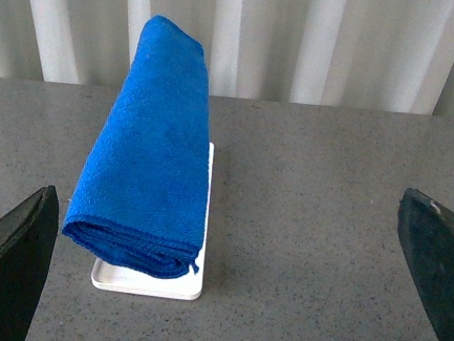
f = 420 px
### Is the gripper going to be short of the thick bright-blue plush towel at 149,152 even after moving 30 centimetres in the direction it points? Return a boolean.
false

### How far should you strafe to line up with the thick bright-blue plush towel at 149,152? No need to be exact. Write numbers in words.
left by four centimetres

